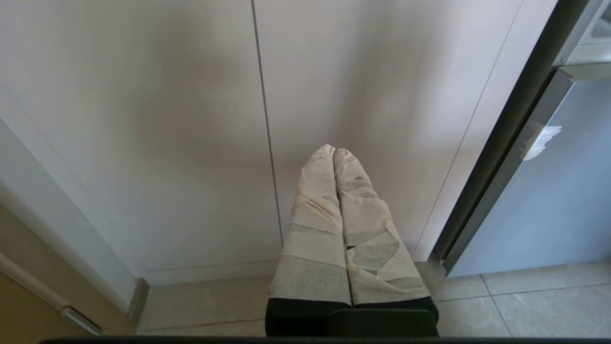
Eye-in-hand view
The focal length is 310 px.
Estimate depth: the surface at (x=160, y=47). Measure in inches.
About 20.6in
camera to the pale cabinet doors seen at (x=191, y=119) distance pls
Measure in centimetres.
About 62.8cm
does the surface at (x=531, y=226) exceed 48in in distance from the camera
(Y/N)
N
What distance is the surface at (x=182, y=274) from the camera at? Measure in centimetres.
About 104.9cm
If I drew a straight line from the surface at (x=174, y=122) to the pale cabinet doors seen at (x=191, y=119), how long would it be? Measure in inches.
About 1.3in
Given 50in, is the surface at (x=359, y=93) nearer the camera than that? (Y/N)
Y
